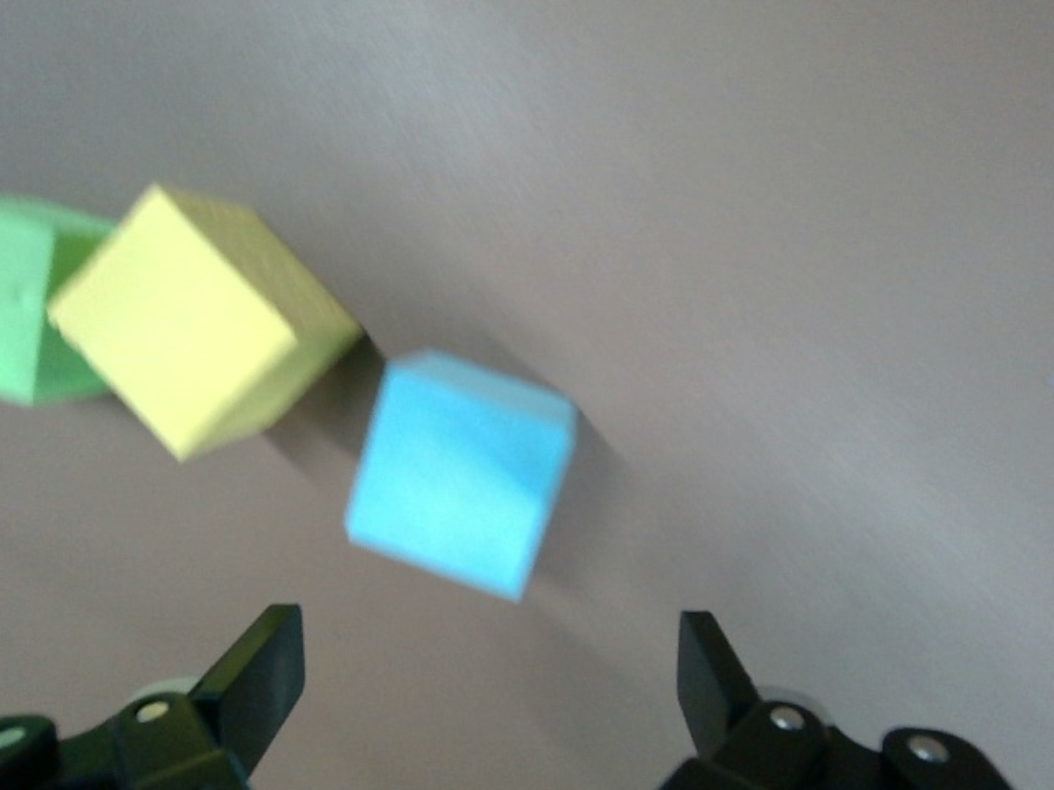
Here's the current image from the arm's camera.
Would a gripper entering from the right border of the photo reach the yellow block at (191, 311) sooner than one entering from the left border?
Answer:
no
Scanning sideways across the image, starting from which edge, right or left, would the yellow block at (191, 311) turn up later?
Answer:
right
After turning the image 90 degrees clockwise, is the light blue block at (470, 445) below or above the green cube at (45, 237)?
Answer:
below
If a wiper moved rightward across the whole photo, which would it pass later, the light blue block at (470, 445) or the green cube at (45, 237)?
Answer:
the light blue block
